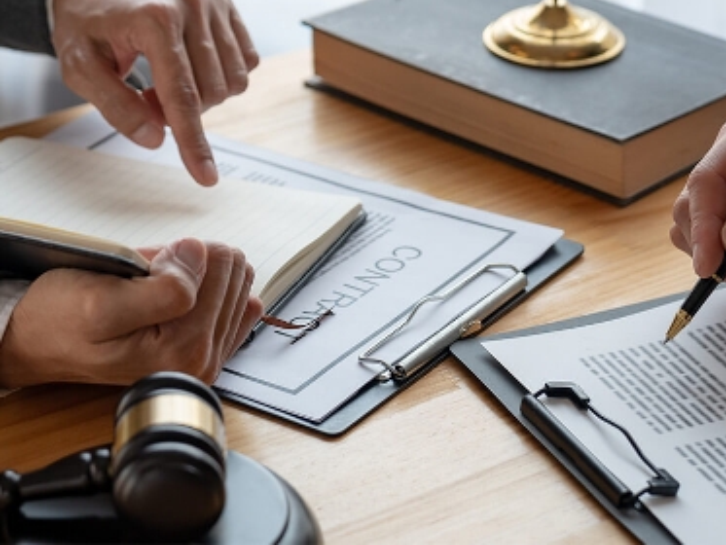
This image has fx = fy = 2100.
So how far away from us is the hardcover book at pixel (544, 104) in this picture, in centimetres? Roughly 108.2 cm from the viewpoint.
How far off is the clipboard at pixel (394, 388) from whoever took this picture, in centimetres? Estimated at 90.0 cm.
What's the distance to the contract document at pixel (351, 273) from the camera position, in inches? Around 38.4 in.
